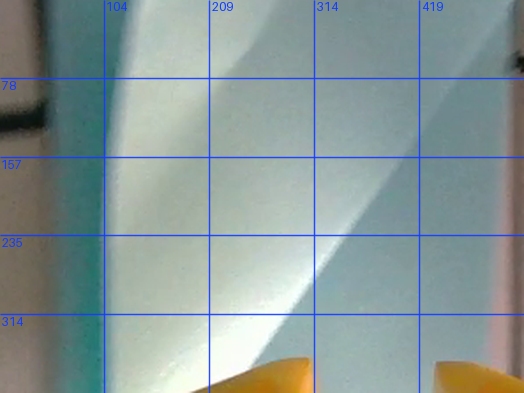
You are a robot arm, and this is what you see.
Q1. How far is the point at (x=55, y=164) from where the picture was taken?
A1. Relative to the camera, the point at (x=55, y=164) sits at a depth of 10.8 centimetres.

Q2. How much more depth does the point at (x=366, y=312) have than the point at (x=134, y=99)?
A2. The depth gap between the point at (x=134, y=99) and the farther point at (x=366, y=312) is 3.2 centimetres.

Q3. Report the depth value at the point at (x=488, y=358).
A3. In this image, the depth of the point at (x=488, y=358) is roughly 16.5 centimetres.

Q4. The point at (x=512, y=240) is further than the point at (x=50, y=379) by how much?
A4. The depth gap between the point at (x=50, y=379) and the farther point at (x=512, y=240) is 4.6 centimetres.

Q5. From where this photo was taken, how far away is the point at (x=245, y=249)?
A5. The point at (x=245, y=249) has a depth from the camera of 12.7 centimetres.

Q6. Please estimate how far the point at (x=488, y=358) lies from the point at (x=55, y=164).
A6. The distance of the point at (x=488, y=358) from the point at (x=55, y=164) is about 11.1 centimetres.

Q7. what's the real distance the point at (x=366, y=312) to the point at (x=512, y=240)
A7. The point at (x=512, y=240) lies at a distance from the point at (x=366, y=312) of about 4.4 centimetres.

